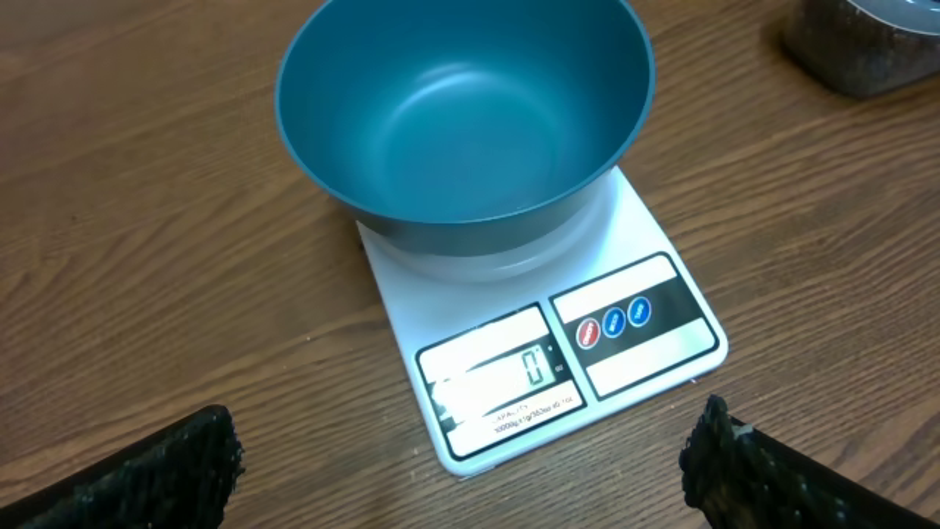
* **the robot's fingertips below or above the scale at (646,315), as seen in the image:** below
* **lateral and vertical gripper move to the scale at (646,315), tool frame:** right: 9 centimeters / down: 5 centimeters
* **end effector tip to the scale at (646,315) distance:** 17 centimeters
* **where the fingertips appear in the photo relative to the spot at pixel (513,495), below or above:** above
